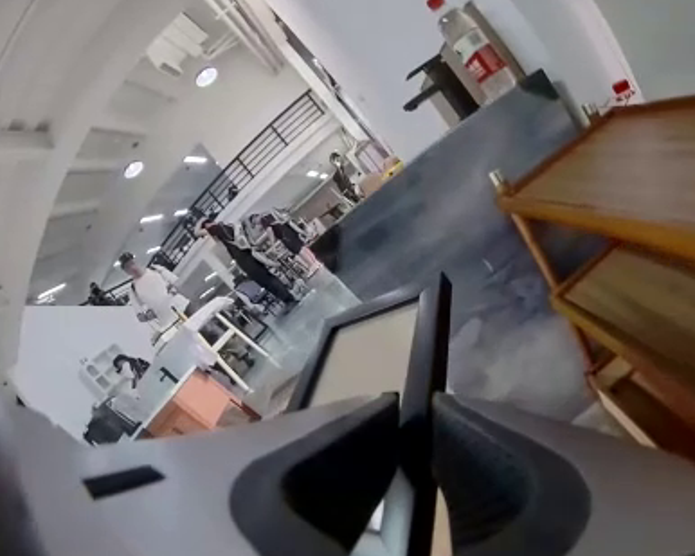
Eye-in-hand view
- Estimate depth: point x=470, y=193. Use metres.
- 0.395 m or so.
- Could you figure out which of point x=245, y=405 and point x=542, y=331 is farther away?
- My answer is point x=245, y=405.
- How far does the camera sit from point x=566, y=355, in metres?
- Around 0.481 m.
- Estimate the distance from the camera to point x=429, y=171. Use metres.
- Roughly 0.392 m from the viewpoint.
- Less than 0.8 m from the camera: is that where point x=528, y=63 is? Answer yes or no.
- yes
